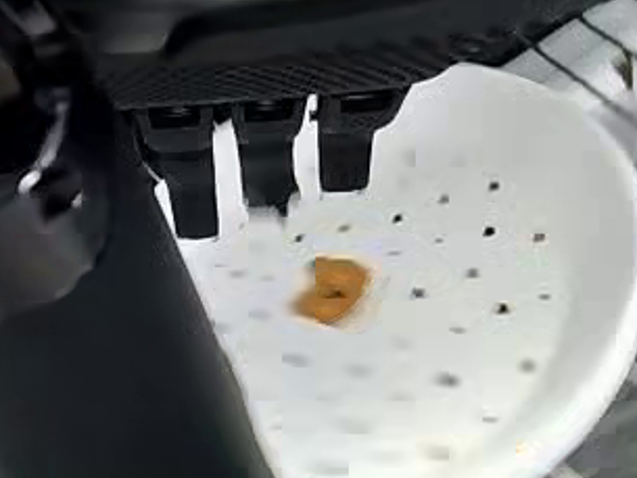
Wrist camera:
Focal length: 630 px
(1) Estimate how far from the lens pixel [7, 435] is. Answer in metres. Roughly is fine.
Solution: 0.06 metres
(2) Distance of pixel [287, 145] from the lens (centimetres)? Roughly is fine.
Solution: 15 centimetres
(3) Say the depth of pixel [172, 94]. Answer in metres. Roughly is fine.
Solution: 0.08 metres
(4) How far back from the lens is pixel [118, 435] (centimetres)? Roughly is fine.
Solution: 6 centimetres
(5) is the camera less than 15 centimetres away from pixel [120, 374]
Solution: yes
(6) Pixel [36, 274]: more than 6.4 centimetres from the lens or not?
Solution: no
